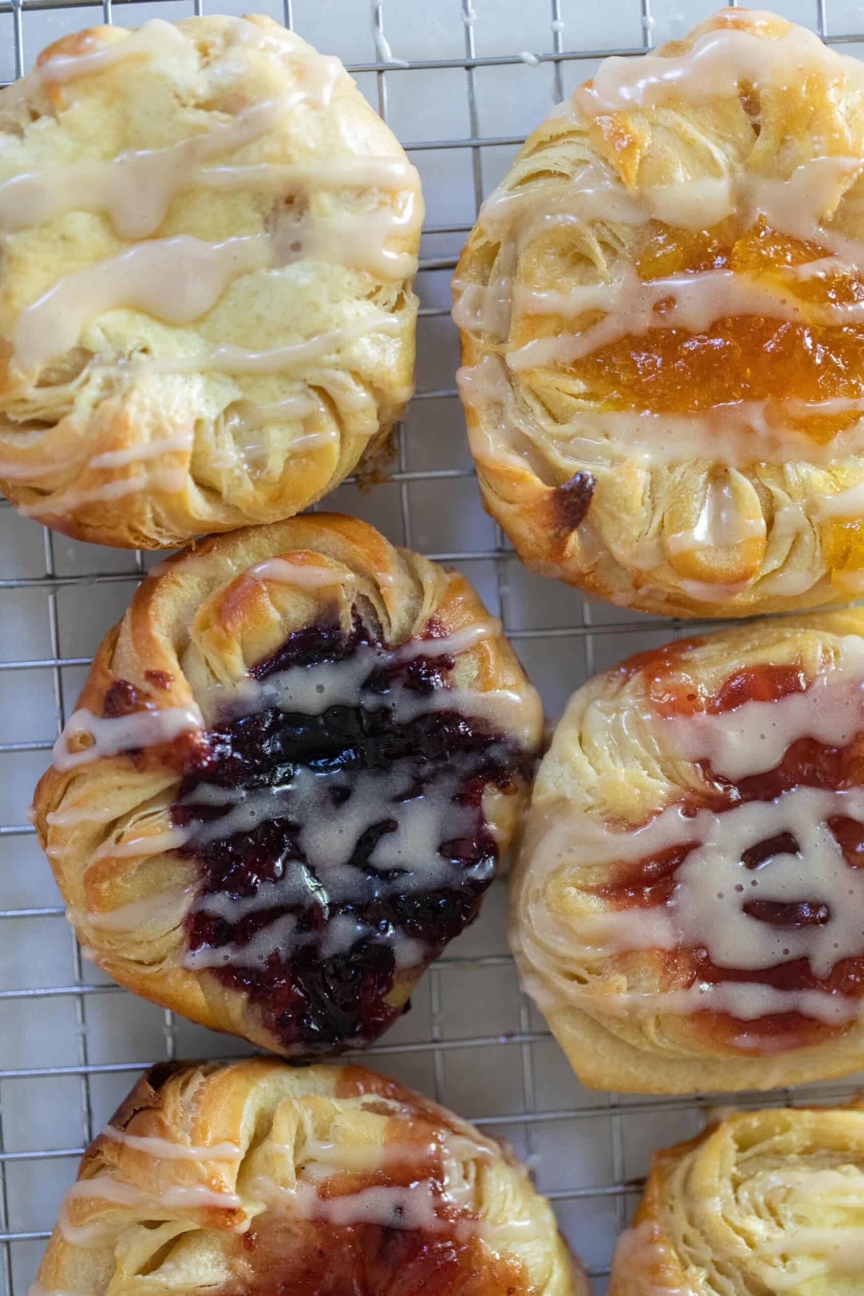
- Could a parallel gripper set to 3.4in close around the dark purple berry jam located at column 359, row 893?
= yes
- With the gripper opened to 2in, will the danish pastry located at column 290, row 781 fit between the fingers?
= no
